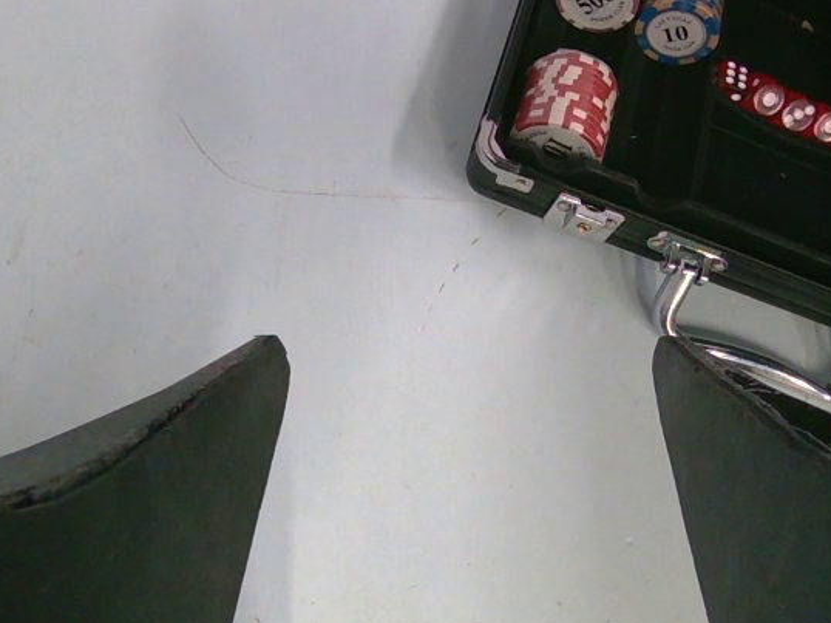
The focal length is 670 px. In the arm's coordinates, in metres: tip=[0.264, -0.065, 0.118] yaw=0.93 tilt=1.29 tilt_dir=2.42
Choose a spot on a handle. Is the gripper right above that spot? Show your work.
Handle: pixel (689, 265)
Going straight down, the gripper lands at: (395, 431)
Gap right in the image: about 0.114 m
Gap up in the image: about 0.066 m
Image right, in the arm's axes = (cos(yaw), sin(yaw)) = (cos(0.93), sin(0.93)) = (0.598, 0.802)
Image up, in the arm's axes = (-sin(yaw), cos(yaw)) = (-0.802, 0.598)
Move = gap right * image right + gap up * image up = 0.114 * (0.598, 0.802) + 0.066 * (-0.802, 0.598) = (0.015, 0.131) m
Goal = tip + move = (0.264, -0.065) + (0.015, 0.131) = (0.279, 0.066) m
Distance to move = sqrt(0.015^2 + 0.131^2) = 0.132 m
Lined up (within 0.02 m)? 0.132 >= 0.02, so no
